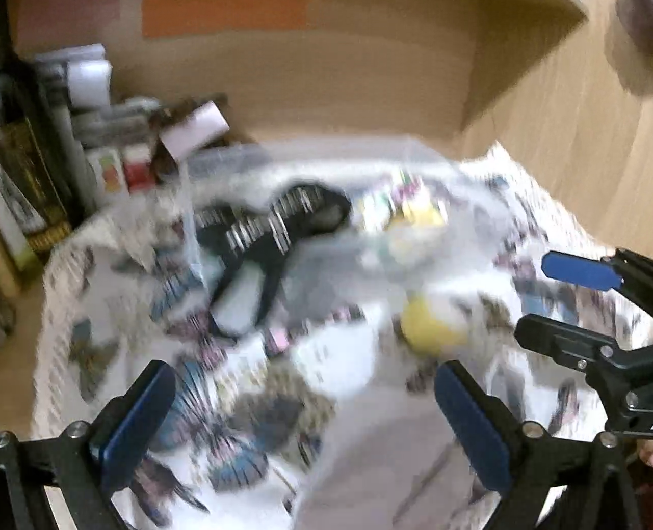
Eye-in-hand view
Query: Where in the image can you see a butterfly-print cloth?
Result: <224, 434>
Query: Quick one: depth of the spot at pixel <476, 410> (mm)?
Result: 77
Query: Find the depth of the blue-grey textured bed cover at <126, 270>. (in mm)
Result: not in frame
